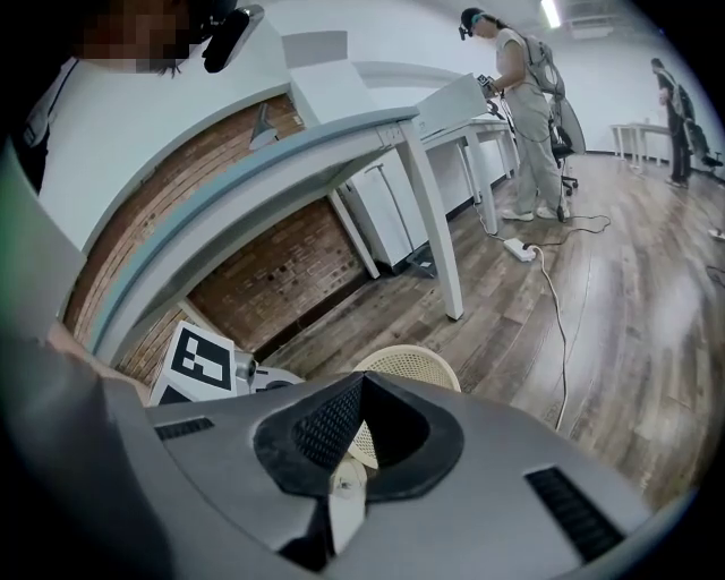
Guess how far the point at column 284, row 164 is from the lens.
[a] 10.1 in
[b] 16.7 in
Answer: [a]
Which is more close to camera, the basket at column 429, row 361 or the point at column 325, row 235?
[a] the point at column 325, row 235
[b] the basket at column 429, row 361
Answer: [b]
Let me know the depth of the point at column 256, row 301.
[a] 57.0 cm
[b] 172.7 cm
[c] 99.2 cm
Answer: [c]
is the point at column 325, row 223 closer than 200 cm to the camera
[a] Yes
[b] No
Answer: [a]
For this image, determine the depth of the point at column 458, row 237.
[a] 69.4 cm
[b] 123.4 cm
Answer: [b]
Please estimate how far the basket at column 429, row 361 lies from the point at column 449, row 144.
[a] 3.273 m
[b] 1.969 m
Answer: [b]
